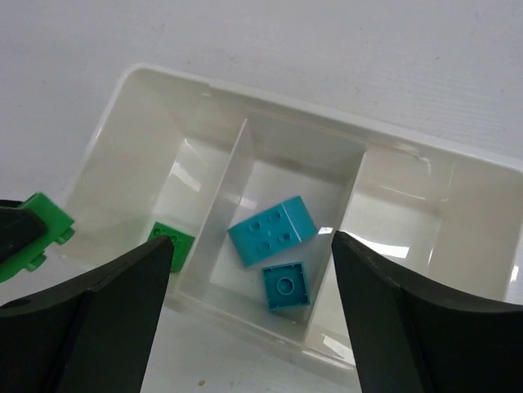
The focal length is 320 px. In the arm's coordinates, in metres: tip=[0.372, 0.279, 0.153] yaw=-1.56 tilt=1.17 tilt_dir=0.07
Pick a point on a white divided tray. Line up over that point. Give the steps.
White divided tray: at (191, 153)
Where the gripper would land: (275, 262)
Gap right in the image ≈ -0.079 m
Gap up in the image ≈ 0.104 m
Image right, in the arm's axes = (cos(yaw), sin(yaw)) = (cos(-1.56), sin(-1.56)) = (0.011, -1.000)
Image up, in the arm's axes = (-sin(yaw), cos(yaw)) = (1.000, 0.011)
Move = gap right * image right + gap up * image up = -0.079 * (0.011, -1.000) + 0.104 * (1.000, 0.011) = (0.103, 0.080) m
Goal = tip + move = (0.372, 0.279) + (0.103, 0.080) = (0.475, 0.359) m
Length of the move = sqrt(0.103^2 + 0.080^2) = 0.130 m
Lined up before the move (within 0.02 m)? 0.130 >= 0.02, so no
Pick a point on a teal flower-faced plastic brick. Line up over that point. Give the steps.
Teal flower-faced plastic brick: at (286, 225)
Where the gripper would land: (275, 262)
Gap right in the image ≈ 0.010 m
Gap up in the image ≈ 0.024 m
Image right, in the arm's axes = (cos(yaw), sin(yaw)) = (cos(-1.56), sin(-1.56)) = (0.011, -1.000)
Image up, in the arm's axes = (-sin(yaw), cos(yaw)) = (1.000, 0.011)
Move = gap right * image right + gap up * image up = 0.010 * (0.011, -1.000) + 0.024 * (1.000, 0.011) = (0.024, -0.010) m
Goal = tip + move = (0.372, 0.279) + (0.024, -0.010) = (0.396, 0.269) m
Length of the move = sqrt(0.024^2 + (-0.010)^2) = 0.026 m
Lined up before the move (within 0.02 m)? 0.026 >= 0.02, so no
